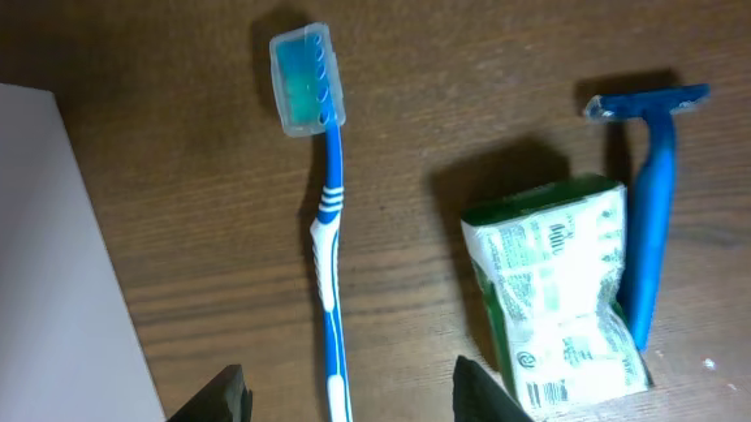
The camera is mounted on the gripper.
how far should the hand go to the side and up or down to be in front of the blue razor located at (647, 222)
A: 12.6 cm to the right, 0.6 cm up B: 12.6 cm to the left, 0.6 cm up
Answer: A
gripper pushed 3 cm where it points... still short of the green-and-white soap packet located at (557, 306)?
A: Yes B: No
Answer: A
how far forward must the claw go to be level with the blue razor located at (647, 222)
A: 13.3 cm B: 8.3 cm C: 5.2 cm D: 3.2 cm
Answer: B
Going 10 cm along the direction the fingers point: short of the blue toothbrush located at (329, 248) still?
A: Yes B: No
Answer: B
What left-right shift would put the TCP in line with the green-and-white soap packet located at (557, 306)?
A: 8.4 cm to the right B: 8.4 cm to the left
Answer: A
